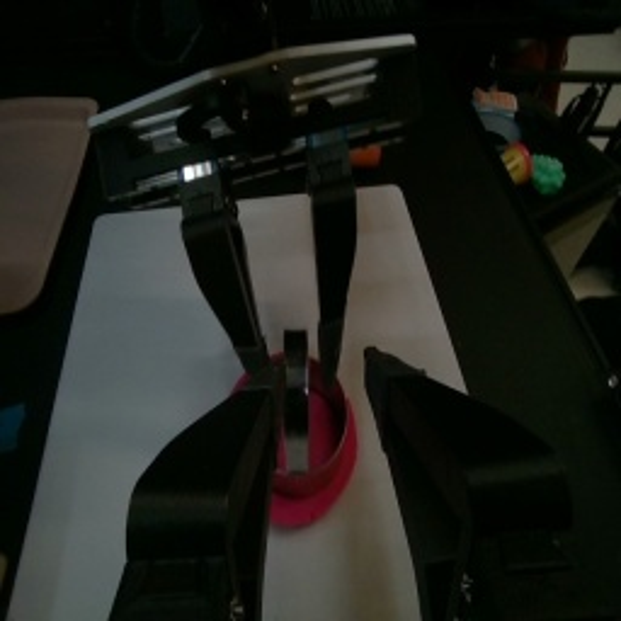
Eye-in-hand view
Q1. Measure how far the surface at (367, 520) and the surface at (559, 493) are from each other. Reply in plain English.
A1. The distance is about 15.6 cm.

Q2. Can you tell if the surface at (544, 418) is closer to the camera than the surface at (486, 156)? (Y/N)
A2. Y.

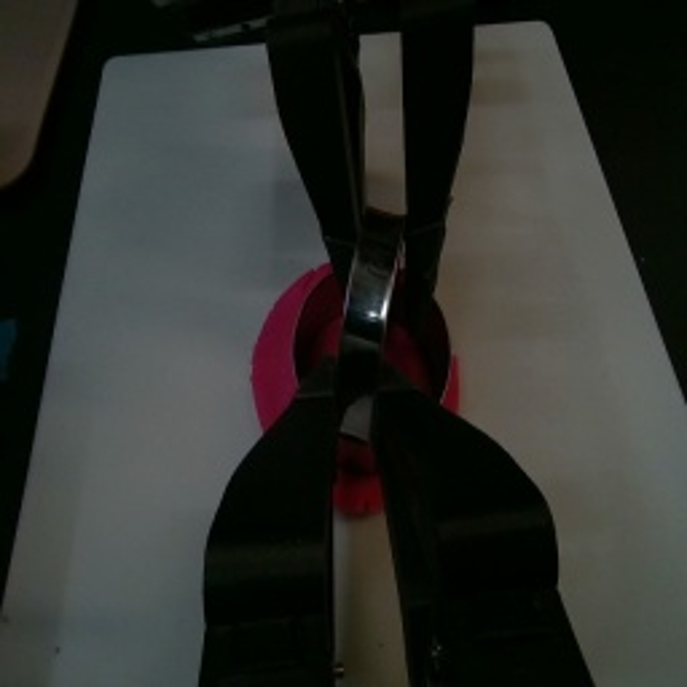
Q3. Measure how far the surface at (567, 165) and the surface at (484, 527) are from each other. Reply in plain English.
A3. The distance is about 13.9 cm.

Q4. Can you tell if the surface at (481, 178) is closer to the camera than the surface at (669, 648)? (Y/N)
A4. N.

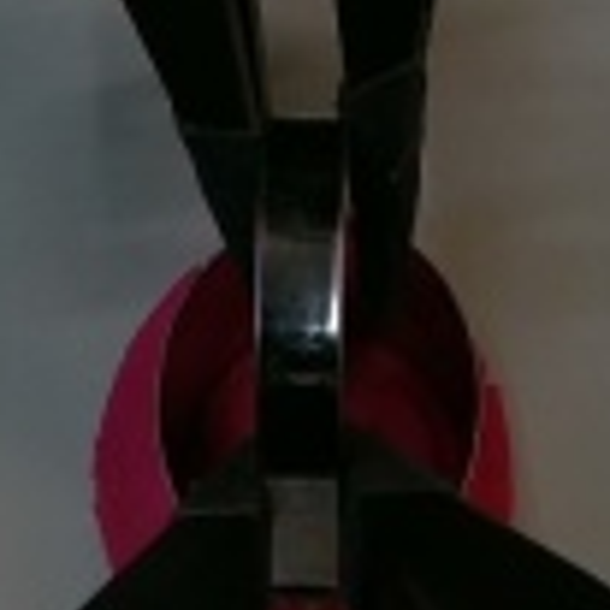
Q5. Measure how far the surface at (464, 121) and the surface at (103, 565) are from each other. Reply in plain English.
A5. The distance is about 11.3 cm.

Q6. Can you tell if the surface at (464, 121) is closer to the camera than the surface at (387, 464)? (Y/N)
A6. N.

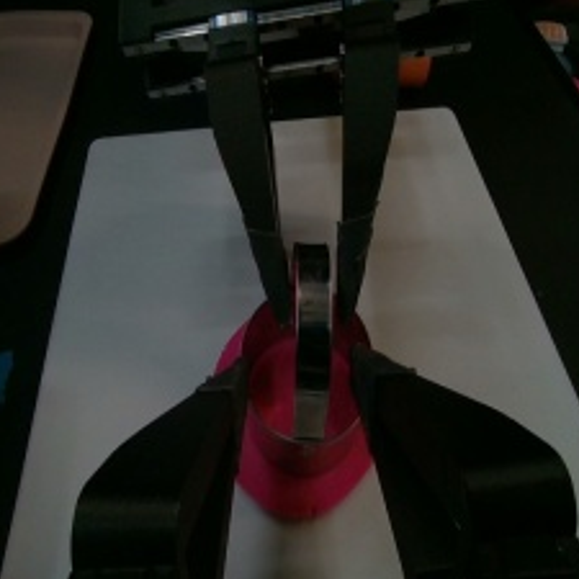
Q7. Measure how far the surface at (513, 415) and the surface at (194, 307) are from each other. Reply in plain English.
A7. The distance is about 17.2 cm.

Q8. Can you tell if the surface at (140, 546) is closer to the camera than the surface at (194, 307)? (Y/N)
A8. Y.

